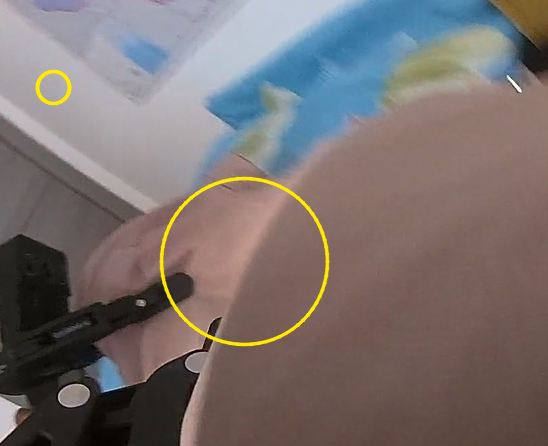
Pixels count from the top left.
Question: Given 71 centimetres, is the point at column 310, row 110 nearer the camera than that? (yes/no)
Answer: yes

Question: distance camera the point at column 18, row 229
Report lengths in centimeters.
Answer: 126.5 centimetres.

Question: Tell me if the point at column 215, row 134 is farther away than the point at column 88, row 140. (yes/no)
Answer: no

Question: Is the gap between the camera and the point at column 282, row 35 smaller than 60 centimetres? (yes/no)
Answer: yes

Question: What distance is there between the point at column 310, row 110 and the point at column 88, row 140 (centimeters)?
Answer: Looks like 98.3 centimetres.

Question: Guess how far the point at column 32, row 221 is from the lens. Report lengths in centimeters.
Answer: 129.6 centimetres from the camera.

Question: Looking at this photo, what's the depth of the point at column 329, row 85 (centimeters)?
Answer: Depth: 46.2 centimetres.

